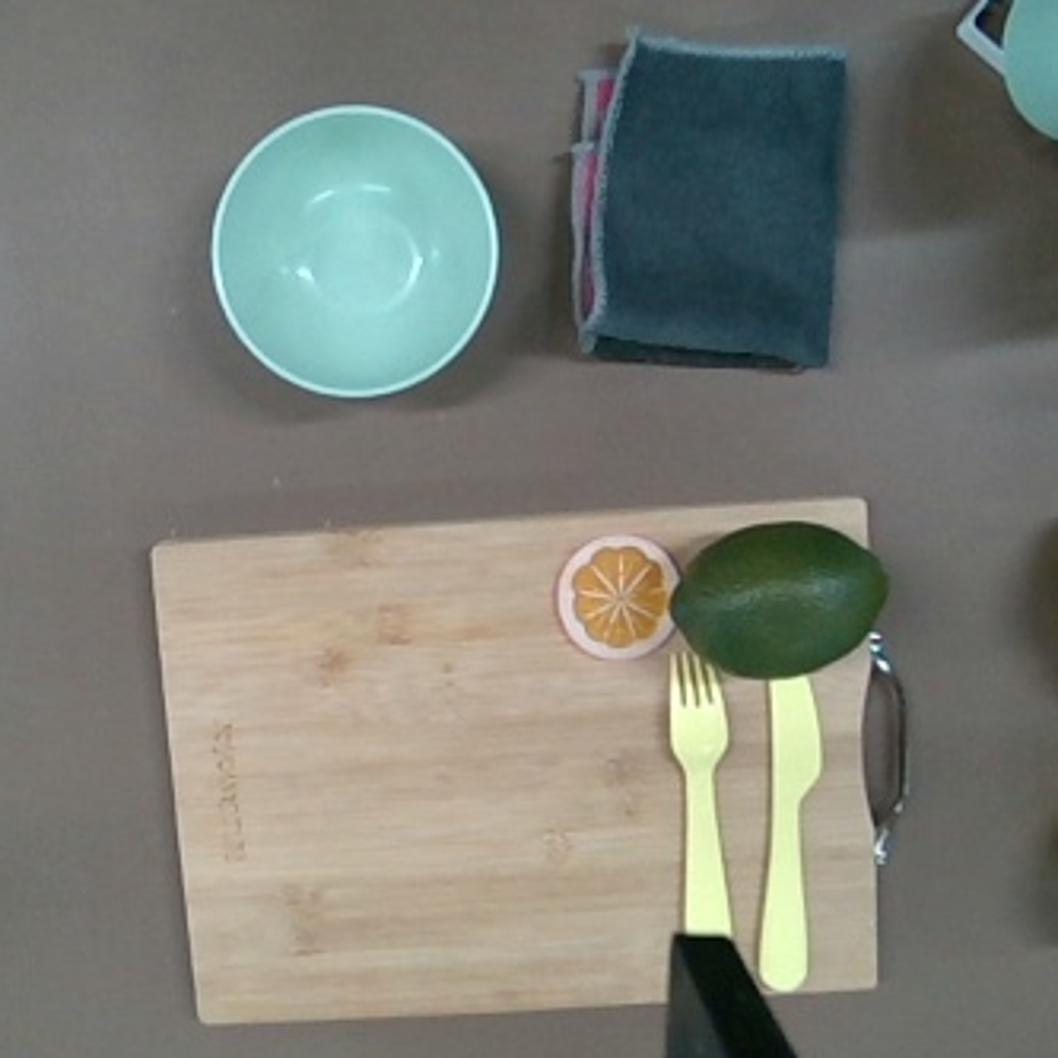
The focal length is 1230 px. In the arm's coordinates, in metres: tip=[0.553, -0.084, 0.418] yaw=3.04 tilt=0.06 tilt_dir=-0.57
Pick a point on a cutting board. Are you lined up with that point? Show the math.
Cutting board: at (430, 795)
Spot straight below the gripper: (410, 562)
Error right in the picture ≈ 0.007 m
Error up in the picture ≈ -0.112 m
Picture right, in the arm's axes = (cos(yaw), sin(yaw)) = (cos(3.04), sin(3.04)) = (-0.995, 0.101)
Picture up, in the arm's axes = (-sin(yaw), cos(yaw)) = (-0.101, -0.995)
Move = error right × picture right + error up × picture up = 0.007 × (-0.995, 0.101) + (-0.112) × (-0.101, -0.995) = (0.004, 0.112) m
Target = tip + move = (0.553, -0.084) + (0.004, 0.112) = (0.557, 0.028) m
Distance to move = √(0.004² + 0.112²) = 0.112 m
Lined up (within 0.02 m)? 0.112 ≥ 0.02, so no
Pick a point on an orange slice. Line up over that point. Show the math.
Orange slice: at (614, 595)
Spot straight below the gripper: (410, 562)
Error right in the picture ≈ 0.093 m
Error up in the picture ≈ -0.016 m
Picture right, in the arm's axes = (cos(yaw), sin(yaw)) = (cos(3.04), sin(3.04)) = (-0.995, 0.101)
Picture up, in the arm's axes = (-sin(yaw), cos(yaw)) = (-0.101, -0.995)
Move = error right × picture right + error up × picture up = 0.093 × (-0.995, 0.101) + (-0.016) × (-0.101, -0.995) = (-0.091, 0.025) m
Target = tip + move = (0.553, -0.084) + (-0.091, 0.025) = (0.462, -0.059) m
Distance to move = √((-0.091)² + 0.025²) = 0.094 m
Already lined up (within 0.02 m)? 0.094 ≥ 0.02, so no
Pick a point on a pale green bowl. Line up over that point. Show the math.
Pale green bowl: at (351, 220)
Spot straight below the gripper: (410, 562)
Error right in the picture ≈ -0.024 m
Error up in the picture ≈ 0.155 m
Picture right, in the arm's axes = (cos(yaw), sin(yaw)) = (cos(3.04), sin(3.04)) = (-0.995, 0.101)
Picture up, in the arm's axes = (-sin(yaw), cos(yaw)) = (-0.101, -0.995)
Move = error right × picture right + error up × picture up = -0.024 × (-0.995, 0.101) + 0.155 × (-0.101, -0.995) = (0.008, -0.157) m
Target = tip + move = (0.553, -0.084) + (0.008, -0.157) = (0.561, -0.241) m
Distance to move = √(0.008² + (-0.157)²) = 0.157 m
Already lined up (within 0.02 m)? 0.157 ≥ 0.02, so no
